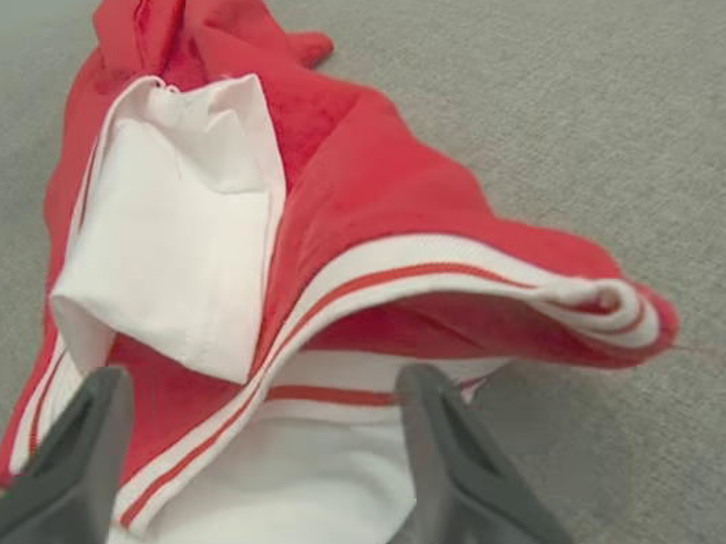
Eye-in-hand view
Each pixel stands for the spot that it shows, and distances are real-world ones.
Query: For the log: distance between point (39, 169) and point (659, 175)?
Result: Around 10.5 in, point to point.
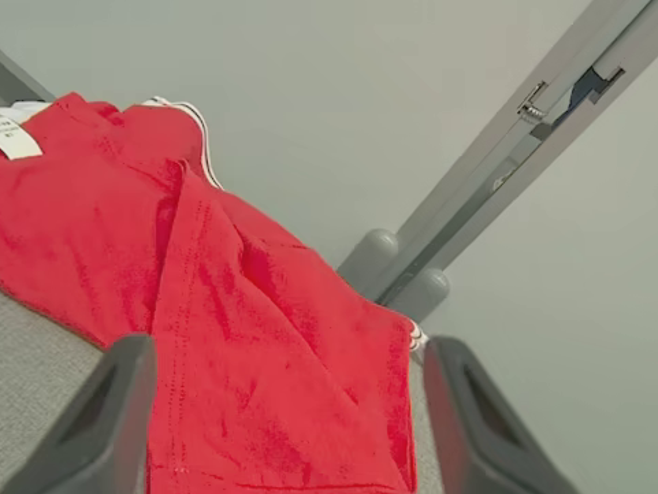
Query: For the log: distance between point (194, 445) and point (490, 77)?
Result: Around 16.5 in, point to point.
